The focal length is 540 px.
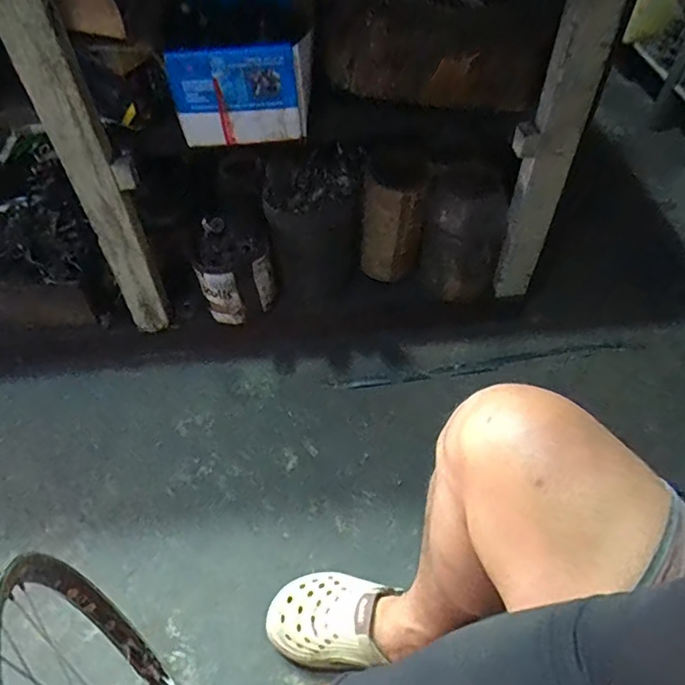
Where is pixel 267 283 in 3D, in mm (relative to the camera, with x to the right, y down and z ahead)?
(-145, -115, 1046)

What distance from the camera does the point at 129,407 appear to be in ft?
3.518

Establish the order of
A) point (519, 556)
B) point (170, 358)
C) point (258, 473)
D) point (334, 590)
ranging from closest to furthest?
point (519, 556)
point (334, 590)
point (258, 473)
point (170, 358)

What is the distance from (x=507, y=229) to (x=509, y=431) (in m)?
0.682

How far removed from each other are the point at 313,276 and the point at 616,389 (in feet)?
2.126

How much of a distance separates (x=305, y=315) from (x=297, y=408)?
0.186 meters

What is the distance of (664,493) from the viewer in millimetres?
401

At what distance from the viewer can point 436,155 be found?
100.8 cm

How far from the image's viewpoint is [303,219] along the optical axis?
3.147 feet

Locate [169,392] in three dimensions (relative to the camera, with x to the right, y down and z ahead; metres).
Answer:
(-0.350, 0.100, 1.088)

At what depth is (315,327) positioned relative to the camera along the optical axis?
1095mm

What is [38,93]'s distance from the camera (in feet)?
2.368

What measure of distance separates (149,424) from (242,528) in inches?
11.41

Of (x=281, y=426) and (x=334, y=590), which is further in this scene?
(x=281, y=426)

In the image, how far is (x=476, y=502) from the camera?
0.429 meters

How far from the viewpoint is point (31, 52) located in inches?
26.84

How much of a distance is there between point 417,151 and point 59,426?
87.1 cm

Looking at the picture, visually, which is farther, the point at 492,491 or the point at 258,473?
the point at 258,473

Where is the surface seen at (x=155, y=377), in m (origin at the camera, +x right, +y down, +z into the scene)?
(-0.385, 0.072, 1.108)

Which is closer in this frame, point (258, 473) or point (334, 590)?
point (334, 590)

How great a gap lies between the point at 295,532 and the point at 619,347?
0.765m

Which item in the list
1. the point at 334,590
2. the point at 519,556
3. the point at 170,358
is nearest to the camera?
the point at 519,556

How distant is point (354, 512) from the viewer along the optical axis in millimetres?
936
